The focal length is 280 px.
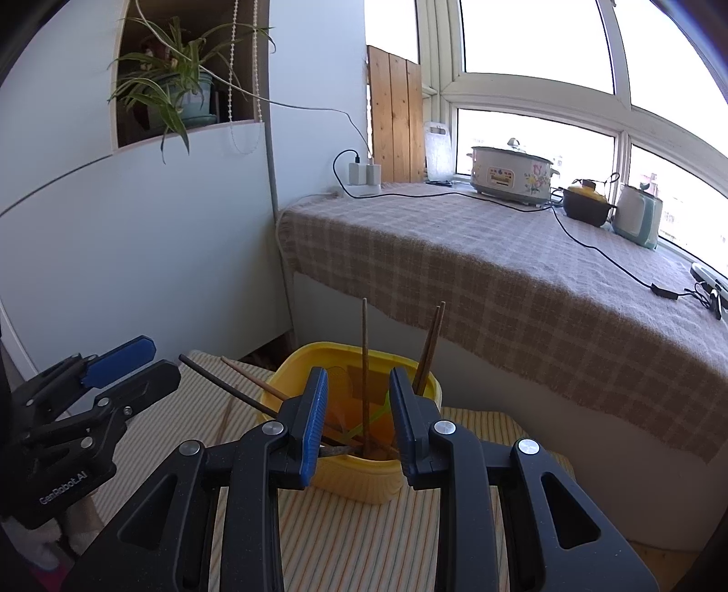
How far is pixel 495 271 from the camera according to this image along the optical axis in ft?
0.970

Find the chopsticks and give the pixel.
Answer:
(364,346)

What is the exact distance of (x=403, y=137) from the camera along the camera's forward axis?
739mm

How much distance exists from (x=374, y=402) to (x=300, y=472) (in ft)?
0.768

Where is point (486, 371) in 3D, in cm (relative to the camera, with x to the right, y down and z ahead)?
(17.7, 9.6, 35.2)

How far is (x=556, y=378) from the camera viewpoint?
27.6 centimetres

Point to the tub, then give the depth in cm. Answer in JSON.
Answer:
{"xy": [355, 483], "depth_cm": 19.9}

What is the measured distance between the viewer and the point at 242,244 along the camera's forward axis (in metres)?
0.532

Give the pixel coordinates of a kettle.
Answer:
[637, 221]

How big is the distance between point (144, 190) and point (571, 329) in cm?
64.0

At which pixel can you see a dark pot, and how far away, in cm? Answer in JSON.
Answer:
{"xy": [585, 205], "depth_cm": 53.8}

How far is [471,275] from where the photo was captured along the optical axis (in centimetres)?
31.8

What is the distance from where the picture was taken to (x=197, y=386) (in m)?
0.383

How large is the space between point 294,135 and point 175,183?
0.264m

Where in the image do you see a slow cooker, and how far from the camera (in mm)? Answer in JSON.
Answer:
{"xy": [510, 176], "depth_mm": 599}

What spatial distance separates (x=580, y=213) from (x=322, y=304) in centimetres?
72.5

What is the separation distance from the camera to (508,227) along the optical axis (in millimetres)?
432

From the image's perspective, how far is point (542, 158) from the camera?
551 mm

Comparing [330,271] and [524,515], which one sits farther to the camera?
[330,271]

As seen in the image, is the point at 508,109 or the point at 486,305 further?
the point at 508,109

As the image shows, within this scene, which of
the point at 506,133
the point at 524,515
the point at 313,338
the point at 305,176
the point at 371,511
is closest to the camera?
the point at 524,515

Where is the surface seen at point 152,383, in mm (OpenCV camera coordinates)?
(-105, 41, 110)

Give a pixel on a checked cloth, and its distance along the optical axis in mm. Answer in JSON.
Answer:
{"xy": [501, 273], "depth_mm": 291}
